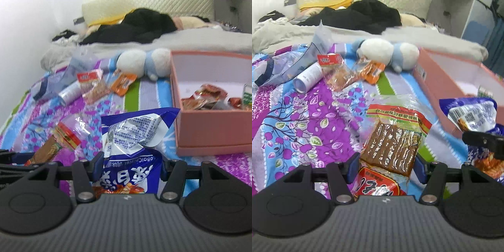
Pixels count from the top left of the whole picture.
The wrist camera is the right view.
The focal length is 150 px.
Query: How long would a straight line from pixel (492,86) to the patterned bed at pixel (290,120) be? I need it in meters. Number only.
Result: 0.727
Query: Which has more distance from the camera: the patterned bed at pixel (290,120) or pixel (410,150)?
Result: patterned bed at pixel (290,120)
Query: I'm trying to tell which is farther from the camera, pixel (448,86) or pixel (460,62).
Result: pixel (460,62)
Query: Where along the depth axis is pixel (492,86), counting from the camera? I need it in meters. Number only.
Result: 0.460
